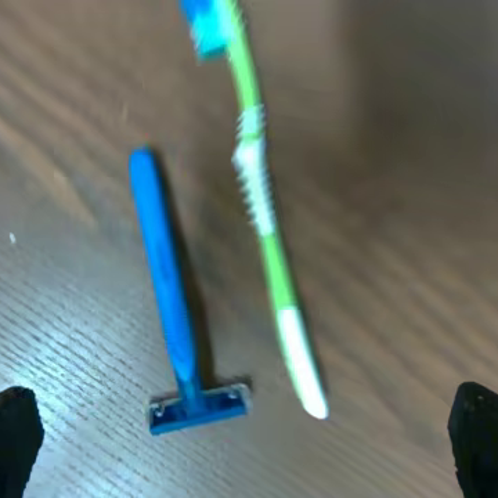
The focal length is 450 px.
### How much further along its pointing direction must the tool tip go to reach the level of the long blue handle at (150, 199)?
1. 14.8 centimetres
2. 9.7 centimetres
2.

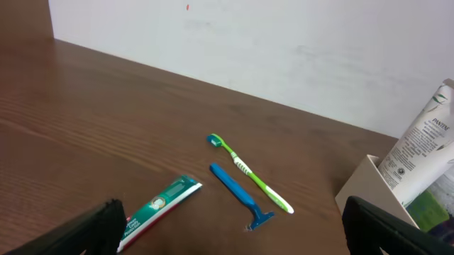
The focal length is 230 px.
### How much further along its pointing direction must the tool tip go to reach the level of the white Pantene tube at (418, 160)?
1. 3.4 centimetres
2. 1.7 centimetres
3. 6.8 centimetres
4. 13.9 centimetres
4.

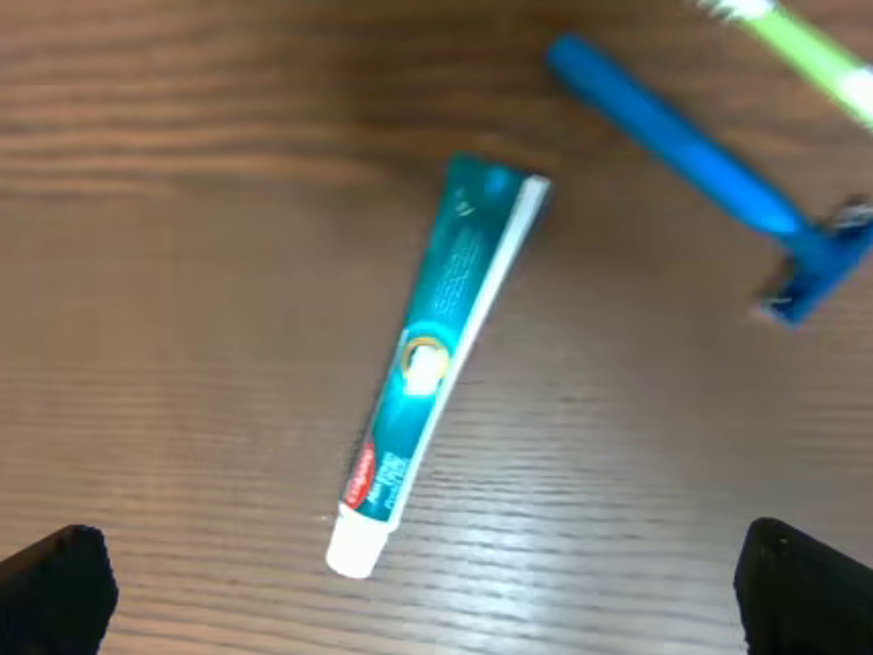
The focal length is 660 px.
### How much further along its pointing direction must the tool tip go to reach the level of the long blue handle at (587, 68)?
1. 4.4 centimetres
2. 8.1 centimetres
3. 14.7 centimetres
3.

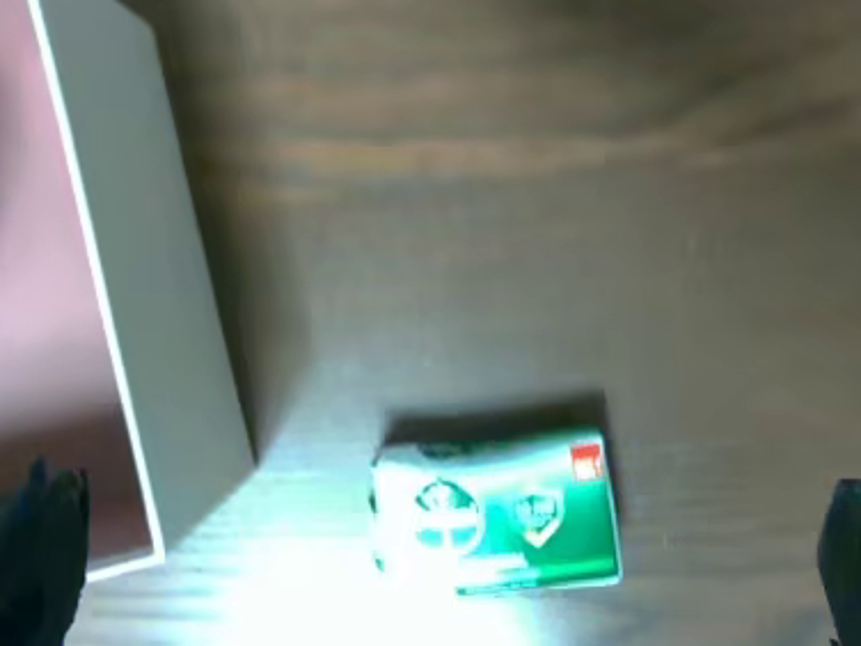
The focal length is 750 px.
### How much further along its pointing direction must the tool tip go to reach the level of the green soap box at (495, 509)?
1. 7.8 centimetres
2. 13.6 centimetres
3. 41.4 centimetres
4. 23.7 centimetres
2.

